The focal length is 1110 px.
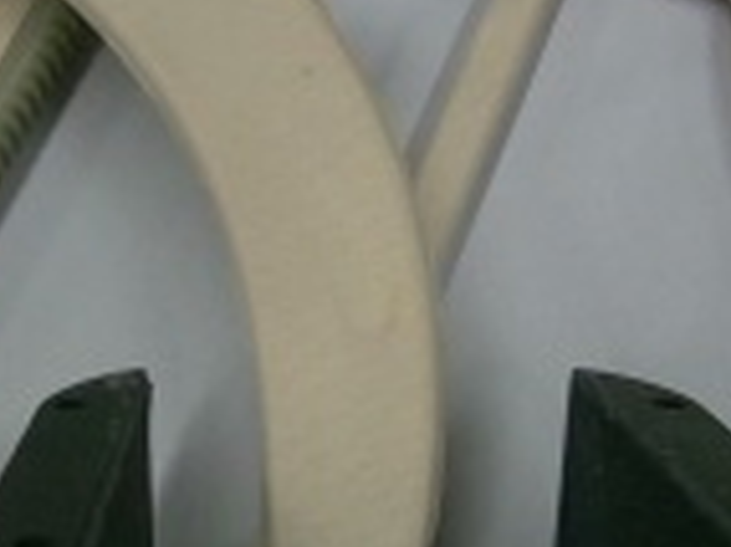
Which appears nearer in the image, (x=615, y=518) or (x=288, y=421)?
(x=615, y=518)

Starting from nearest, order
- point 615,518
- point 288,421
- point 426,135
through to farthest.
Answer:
point 615,518 → point 288,421 → point 426,135

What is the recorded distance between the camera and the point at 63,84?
132 millimetres

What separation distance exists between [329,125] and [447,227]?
1.7 cm

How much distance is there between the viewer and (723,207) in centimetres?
12.8

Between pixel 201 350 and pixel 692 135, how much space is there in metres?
0.06

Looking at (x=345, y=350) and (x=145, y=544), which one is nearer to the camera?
(x=145, y=544)

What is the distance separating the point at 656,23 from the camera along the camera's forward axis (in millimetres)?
138

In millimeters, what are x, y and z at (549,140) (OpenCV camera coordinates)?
(21, -15, 131)

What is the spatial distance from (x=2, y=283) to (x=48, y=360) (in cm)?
1.1

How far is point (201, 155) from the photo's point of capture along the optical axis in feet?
0.39

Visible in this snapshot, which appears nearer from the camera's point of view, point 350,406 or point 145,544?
point 145,544

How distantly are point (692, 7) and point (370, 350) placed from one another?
62 millimetres

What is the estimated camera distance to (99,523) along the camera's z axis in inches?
2.77

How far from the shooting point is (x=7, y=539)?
6.7cm

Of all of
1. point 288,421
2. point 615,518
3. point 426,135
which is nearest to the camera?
point 615,518

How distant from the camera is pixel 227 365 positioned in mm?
118

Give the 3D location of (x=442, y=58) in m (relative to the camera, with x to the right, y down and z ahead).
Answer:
(0.009, -0.025, 0.134)

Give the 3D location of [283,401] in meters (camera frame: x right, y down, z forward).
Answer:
(-0.008, 0.013, 0.108)

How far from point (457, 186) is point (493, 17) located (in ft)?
0.07

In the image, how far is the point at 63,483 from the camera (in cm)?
7.4

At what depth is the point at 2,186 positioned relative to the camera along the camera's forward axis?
12.6cm
